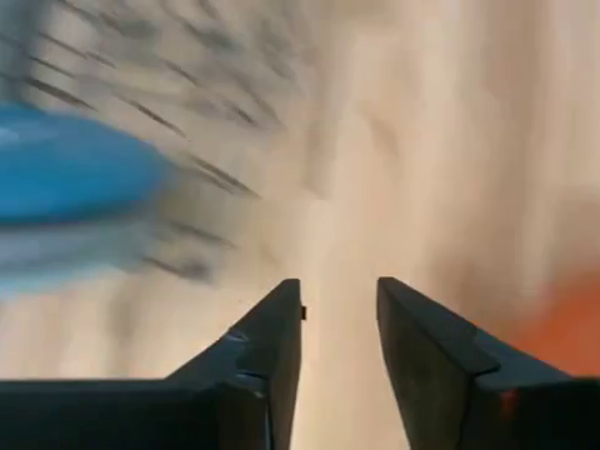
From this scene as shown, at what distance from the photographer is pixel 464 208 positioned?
0.327 m

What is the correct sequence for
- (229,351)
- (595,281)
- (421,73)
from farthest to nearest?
1. (421,73)
2. (595,281)
3. (229,351)

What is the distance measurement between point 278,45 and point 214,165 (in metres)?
0.132

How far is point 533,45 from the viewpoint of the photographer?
0.334 m

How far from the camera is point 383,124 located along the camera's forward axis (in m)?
0.355

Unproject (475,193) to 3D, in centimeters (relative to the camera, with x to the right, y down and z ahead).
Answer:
(14.2, -2.6, 32.6)

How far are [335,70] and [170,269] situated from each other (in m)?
0.241

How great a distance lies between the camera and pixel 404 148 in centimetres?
34.7

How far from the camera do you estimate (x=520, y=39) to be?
13.28 inches

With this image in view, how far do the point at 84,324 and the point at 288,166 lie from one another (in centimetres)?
25.4

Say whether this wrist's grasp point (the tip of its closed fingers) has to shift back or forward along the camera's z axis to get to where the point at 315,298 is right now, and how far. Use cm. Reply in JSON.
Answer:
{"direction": "forward", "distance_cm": 23.5}

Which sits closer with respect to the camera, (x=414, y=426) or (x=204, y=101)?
(x=414, y=426)

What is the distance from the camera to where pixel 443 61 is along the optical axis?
35.1 cm

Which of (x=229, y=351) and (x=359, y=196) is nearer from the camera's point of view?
(x=229, y=351)

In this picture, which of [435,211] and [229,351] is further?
[435,211]

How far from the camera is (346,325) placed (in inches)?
13.15

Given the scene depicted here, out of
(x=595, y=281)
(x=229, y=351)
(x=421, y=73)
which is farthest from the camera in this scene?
(x=421, y=73)

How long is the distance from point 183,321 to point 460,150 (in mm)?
286

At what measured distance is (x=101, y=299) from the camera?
0.397 m

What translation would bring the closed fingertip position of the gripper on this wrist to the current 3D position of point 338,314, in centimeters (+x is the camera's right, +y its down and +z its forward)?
(2.1, 5.4, 22.8)

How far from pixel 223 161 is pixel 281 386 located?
13.15 inches

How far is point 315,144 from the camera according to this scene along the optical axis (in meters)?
0.367

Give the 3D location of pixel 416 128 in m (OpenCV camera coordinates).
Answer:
(0.100, -0.083, 0.347)

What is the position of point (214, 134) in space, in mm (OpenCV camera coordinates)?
(-83, -88, 396)

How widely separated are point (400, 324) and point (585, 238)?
28.9 cm

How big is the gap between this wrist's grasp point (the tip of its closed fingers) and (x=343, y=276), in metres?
0.235

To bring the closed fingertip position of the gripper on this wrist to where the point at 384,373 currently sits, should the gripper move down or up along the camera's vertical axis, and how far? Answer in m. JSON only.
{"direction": "down", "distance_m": 0.098}
